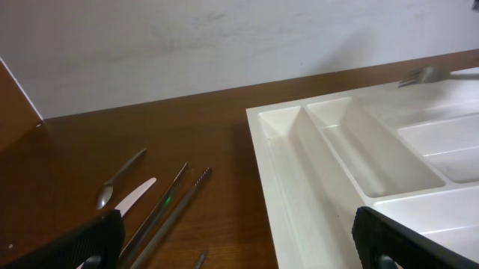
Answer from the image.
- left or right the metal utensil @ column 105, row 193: left
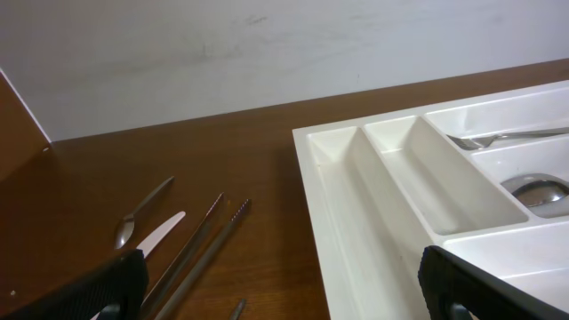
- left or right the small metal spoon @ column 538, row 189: right
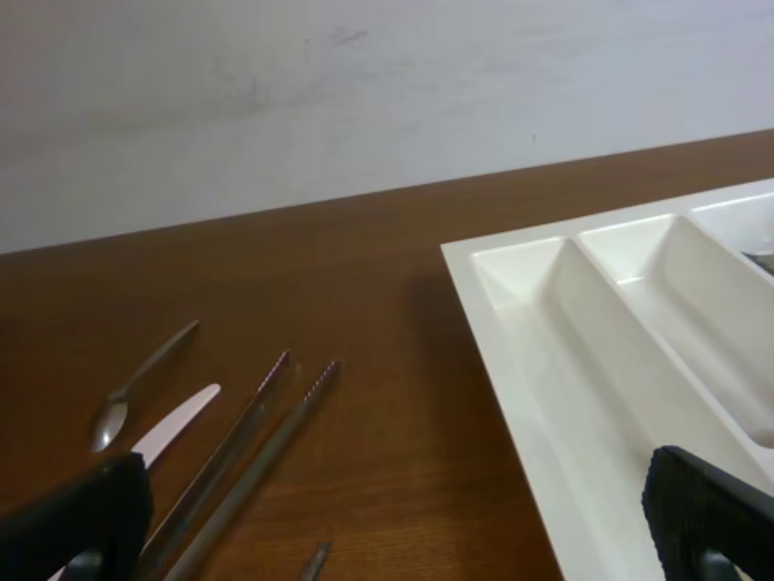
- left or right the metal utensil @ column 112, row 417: left
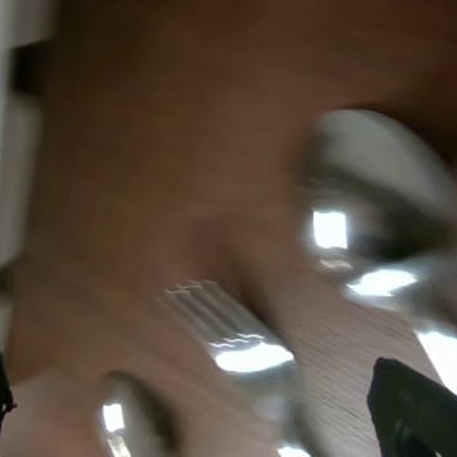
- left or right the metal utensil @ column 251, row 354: right
